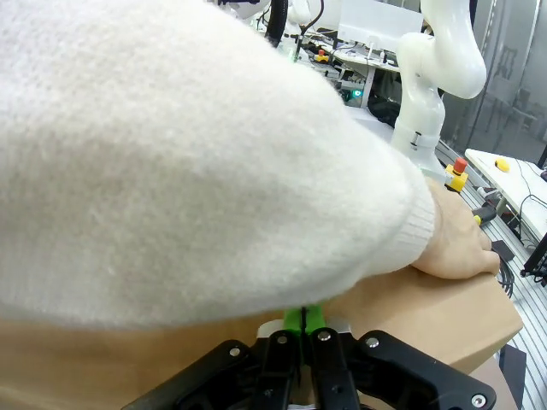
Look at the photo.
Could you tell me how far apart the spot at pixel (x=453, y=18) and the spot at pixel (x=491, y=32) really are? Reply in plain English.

2962 millimeters

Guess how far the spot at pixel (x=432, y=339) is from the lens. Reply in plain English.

Close to 154 millimeters.

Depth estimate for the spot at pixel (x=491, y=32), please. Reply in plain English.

Close to 2191 millimeters.

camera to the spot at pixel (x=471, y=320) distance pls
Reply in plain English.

About 164 millimeters from the camera.

